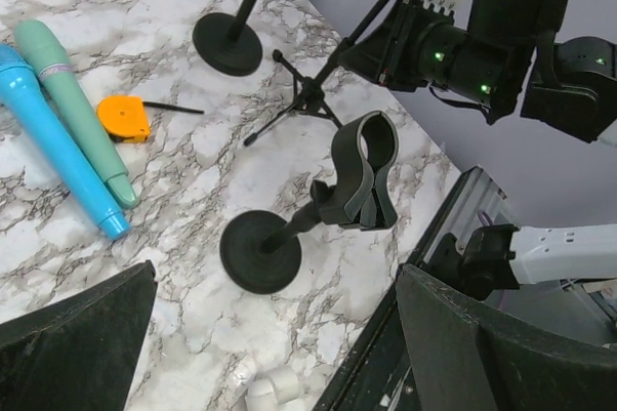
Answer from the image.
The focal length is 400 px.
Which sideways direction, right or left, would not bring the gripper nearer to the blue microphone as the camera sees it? right
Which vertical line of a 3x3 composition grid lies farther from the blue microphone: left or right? right
